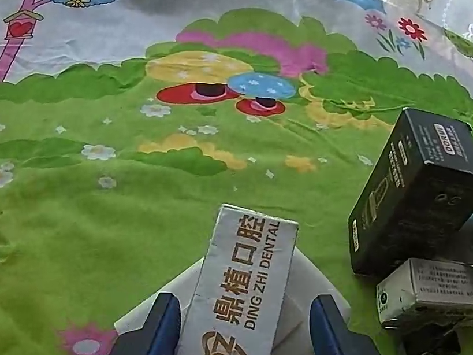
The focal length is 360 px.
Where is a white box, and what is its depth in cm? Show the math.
Pixel: (235, 308)
Opposite edges: (188, 308), (276, 331)
Apparent size = √((276 - 188)² + (331 - 308)²) = 91 px
Real size ≈ 3.0 cm
Distance from the camera = focal length · real size / apparent size = 360 · 3.0 / 91 = 11.9 cm
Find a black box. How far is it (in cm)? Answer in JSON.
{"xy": [430, 177], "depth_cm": 12.4}
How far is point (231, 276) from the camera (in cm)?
12.1
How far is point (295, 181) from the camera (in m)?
0.216
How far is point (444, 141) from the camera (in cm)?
13.0
